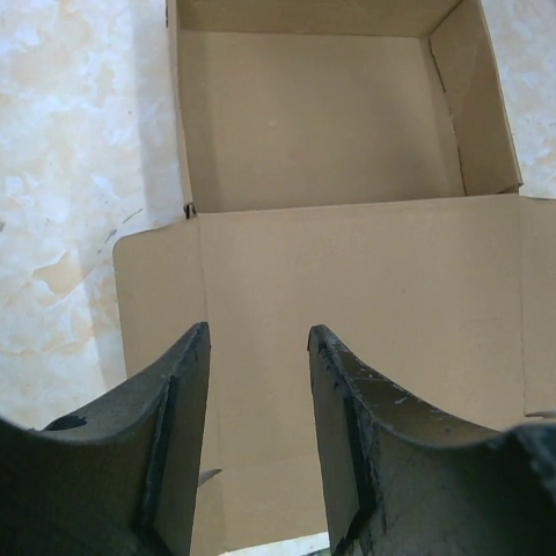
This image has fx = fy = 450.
From fingertips to the tray at (314,116), what's the distance? Round it. Don't use digits.
twelve inches
